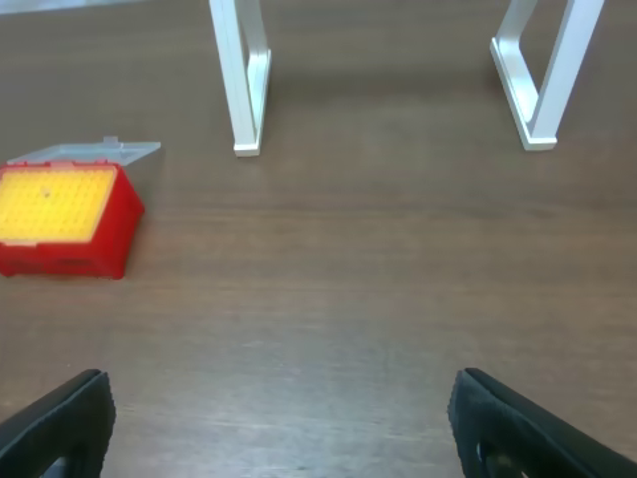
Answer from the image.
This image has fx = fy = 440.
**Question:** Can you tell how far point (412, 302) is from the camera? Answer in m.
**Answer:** 0.350 m.

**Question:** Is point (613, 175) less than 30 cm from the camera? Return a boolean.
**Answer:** False

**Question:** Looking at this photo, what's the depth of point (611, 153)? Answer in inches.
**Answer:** 16.7 in.

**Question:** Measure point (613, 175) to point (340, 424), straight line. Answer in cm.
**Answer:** 32.6 cm.

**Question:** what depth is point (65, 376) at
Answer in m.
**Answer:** 0.324 m.

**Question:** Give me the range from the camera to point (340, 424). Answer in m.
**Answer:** 0.301 m.

